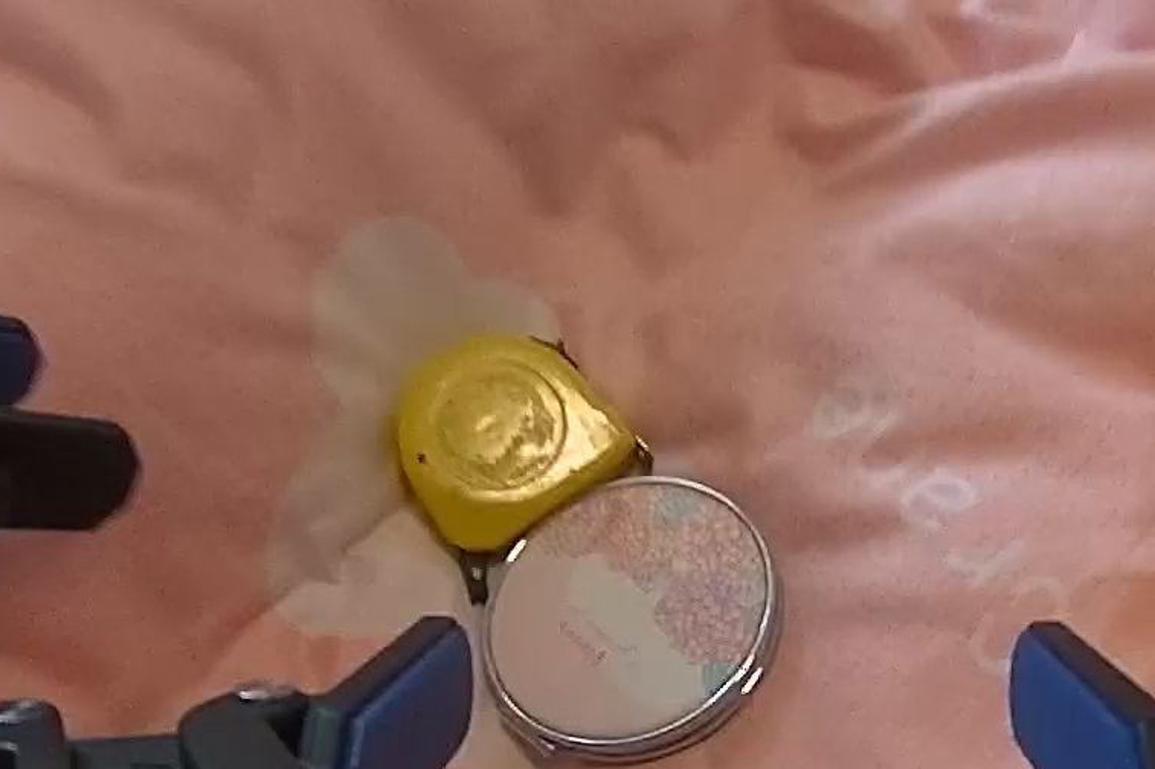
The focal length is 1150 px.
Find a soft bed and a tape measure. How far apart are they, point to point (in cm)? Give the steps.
Soft bed: pixel (1071, 75), depth ≈ 29.8 cm
Tape measure: pixel (510, 438), depth ≈ 28.4 cm
Difference in the image plane ≈ 17.7 cm
Depth difference = 29.8 − 28.4 = 1.4 cm
Distance = √(difference in the image plane² + depth difference²) = √(17.7² + 1.4²) = 17.8 cm
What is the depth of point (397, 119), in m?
0.29
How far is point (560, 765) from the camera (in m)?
0.25
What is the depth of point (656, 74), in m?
0.33
